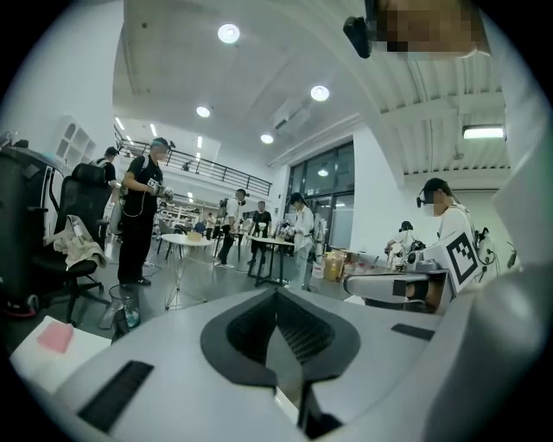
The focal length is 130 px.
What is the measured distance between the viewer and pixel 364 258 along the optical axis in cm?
271.3

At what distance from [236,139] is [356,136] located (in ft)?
16.50

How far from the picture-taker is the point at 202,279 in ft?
5.73

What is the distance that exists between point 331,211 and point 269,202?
11.609ft

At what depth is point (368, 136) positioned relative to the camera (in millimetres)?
3078

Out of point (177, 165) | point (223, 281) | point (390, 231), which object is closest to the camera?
point (223, 281)

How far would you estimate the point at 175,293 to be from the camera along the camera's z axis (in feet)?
3.87

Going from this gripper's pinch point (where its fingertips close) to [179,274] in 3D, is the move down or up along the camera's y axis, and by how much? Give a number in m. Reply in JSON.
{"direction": "down", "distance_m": 0.741}

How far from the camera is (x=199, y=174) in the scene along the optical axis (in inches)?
200.58

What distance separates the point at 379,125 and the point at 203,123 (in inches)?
241.52

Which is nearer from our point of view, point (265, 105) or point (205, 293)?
point (205, 293)

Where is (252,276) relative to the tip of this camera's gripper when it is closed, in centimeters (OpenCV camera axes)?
(-43.6, 95.1, 218.0)

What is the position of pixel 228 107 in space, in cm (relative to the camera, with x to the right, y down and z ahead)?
(-175.5, -426.1, 376.7)

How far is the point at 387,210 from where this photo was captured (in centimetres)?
252.3

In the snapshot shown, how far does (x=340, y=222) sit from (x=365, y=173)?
5.538ft

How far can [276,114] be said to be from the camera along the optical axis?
4046mm

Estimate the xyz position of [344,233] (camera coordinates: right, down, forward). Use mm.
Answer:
(2139, 353, 3827)

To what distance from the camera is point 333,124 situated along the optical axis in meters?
3.81

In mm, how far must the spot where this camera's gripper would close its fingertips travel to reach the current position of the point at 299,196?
2065

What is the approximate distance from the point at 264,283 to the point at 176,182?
5694 millimetres

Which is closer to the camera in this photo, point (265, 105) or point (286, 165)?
point (265, 105)

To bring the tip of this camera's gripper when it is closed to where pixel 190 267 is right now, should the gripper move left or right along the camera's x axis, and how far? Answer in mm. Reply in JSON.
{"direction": "left", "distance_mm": 1561}

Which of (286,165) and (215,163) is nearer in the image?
(215,163)

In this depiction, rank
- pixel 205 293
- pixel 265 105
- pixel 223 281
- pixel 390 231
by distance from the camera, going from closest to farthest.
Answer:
pixel 205 293, pixel 223 281, pixel 390 231, pixel 265 105

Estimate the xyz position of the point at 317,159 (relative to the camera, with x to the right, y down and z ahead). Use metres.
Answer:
(1.822, -2.777, 5.290)

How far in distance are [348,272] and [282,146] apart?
6.01 metres

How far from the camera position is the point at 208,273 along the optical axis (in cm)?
203.6
